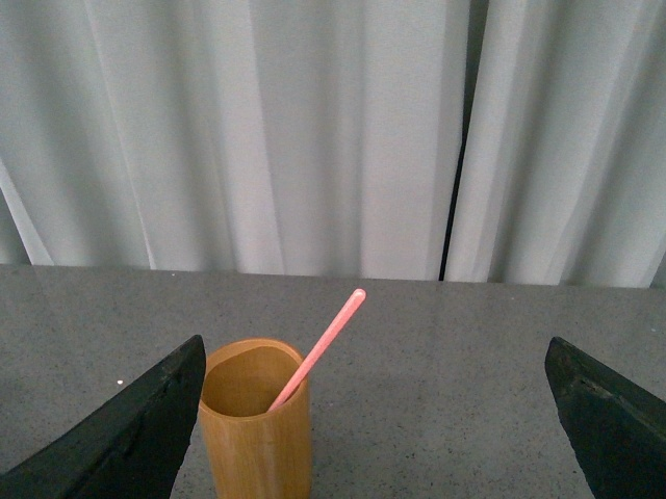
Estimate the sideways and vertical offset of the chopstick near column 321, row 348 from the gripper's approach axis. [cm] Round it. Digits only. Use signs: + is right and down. [-2, 12]
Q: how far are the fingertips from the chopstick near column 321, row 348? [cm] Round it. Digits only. 18
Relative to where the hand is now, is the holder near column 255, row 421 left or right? left
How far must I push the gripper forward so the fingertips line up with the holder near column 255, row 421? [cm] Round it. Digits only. 10
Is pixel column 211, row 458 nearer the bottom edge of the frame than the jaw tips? yes
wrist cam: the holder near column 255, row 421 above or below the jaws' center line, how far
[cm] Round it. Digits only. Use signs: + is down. 15
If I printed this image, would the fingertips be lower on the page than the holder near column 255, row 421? no
